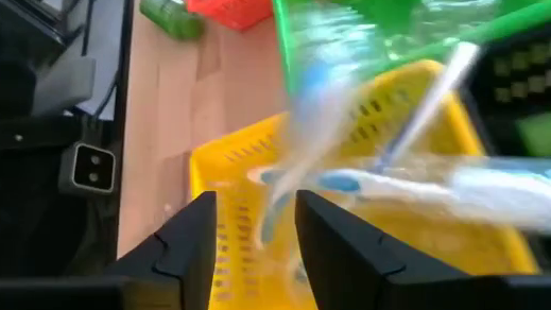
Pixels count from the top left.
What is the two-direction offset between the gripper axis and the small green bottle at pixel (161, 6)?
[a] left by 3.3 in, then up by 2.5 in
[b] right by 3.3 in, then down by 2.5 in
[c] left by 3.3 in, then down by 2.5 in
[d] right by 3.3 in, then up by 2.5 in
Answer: [a] left by 3.3 in, then up by 2.5 in
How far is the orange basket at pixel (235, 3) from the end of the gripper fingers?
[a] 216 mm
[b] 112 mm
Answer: [a] 216 mm
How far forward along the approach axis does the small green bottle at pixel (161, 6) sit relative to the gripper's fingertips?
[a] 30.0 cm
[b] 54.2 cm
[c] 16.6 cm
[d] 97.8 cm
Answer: [a] 30.0 cm
